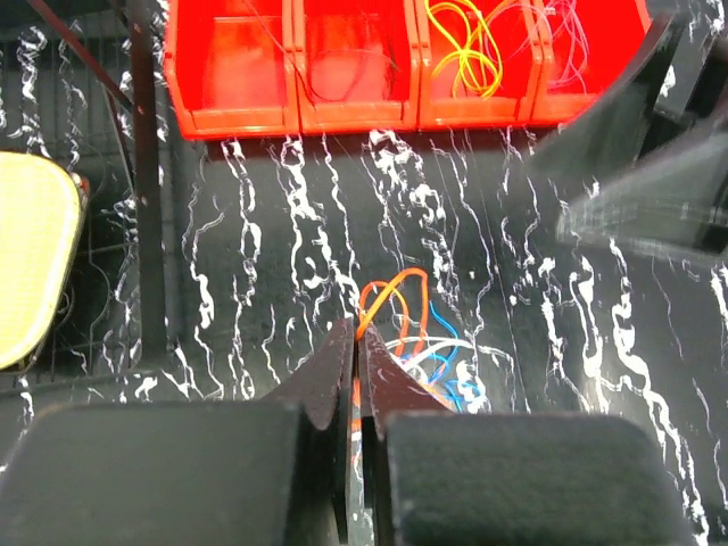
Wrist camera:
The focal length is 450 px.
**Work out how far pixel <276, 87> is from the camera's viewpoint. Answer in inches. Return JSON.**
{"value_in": 19.4}

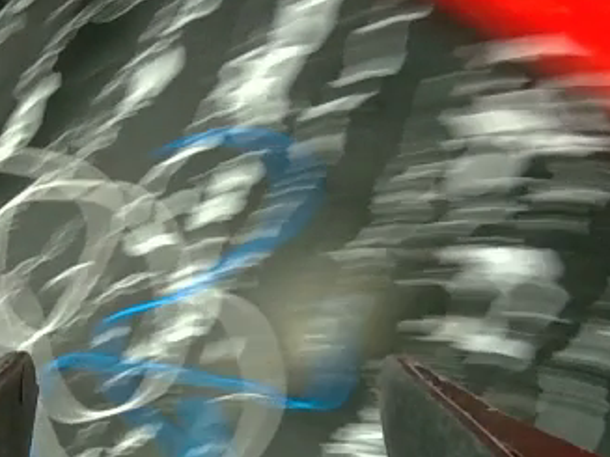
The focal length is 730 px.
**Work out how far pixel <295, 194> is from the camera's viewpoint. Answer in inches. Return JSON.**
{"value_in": 12.1}

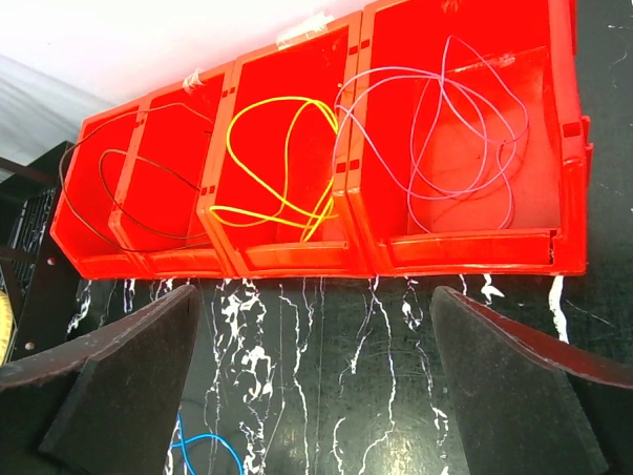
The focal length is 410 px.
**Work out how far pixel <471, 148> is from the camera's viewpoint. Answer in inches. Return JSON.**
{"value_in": 11.5}

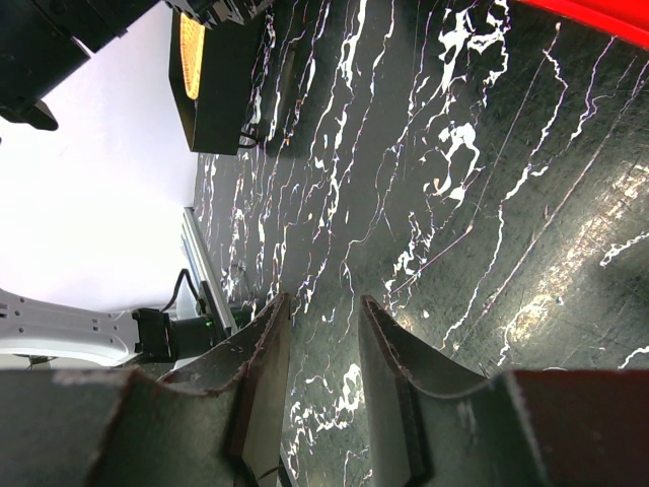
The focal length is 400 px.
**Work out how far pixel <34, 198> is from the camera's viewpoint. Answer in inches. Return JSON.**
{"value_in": 27.5}

